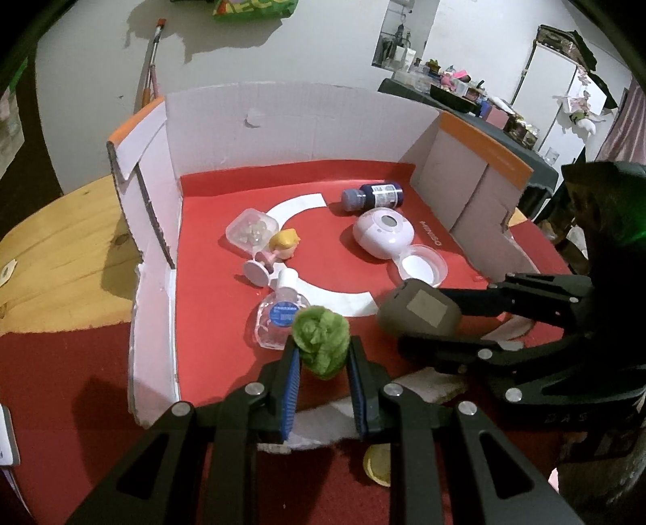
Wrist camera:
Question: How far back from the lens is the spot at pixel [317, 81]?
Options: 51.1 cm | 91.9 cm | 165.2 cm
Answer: 91.9 cm

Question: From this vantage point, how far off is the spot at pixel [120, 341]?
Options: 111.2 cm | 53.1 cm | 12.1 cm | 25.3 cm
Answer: 12.1 cm

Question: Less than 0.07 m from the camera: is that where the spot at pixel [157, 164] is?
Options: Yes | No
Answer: No

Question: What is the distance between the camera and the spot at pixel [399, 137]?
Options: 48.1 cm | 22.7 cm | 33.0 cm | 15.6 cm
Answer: 22.7 cm

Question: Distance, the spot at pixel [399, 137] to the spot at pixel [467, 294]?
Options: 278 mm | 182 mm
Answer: 182 mm

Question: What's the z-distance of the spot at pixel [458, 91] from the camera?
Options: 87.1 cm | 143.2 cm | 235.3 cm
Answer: 87.1 cm

